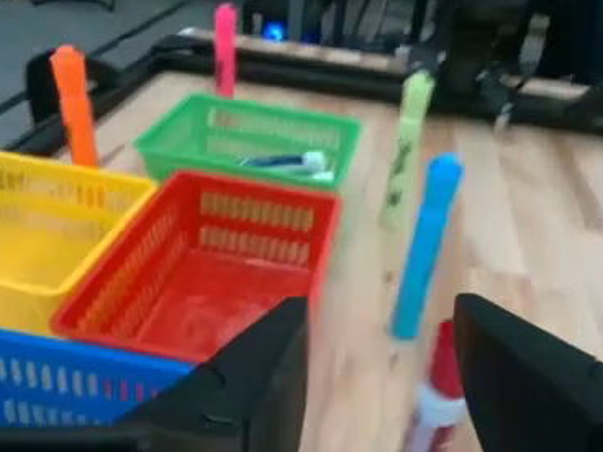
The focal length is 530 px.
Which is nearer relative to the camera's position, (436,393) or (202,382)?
(202,382)

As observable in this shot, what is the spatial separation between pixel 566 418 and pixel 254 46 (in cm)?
76.8

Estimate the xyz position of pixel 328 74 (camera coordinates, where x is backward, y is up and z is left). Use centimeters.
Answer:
(-65.9, 18.8, -3.5)

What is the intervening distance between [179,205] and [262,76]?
1.126 feet

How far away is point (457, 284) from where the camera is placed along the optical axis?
0.370 meters

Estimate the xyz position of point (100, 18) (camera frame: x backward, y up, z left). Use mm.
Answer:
(-3603, 1374, 1323)

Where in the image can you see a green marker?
[285,164]

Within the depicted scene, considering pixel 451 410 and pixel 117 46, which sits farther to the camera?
pixel 117 46

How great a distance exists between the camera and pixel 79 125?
1.200 ft

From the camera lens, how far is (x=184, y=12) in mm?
3804

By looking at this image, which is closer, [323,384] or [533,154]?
[323,384]

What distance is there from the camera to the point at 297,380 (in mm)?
87

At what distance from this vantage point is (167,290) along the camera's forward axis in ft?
1.114

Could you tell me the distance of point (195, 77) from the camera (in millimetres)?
654

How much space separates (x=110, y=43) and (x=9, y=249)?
3.066 m

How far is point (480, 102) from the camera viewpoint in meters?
0.612

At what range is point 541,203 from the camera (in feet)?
1.542

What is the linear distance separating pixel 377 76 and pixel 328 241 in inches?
16.50
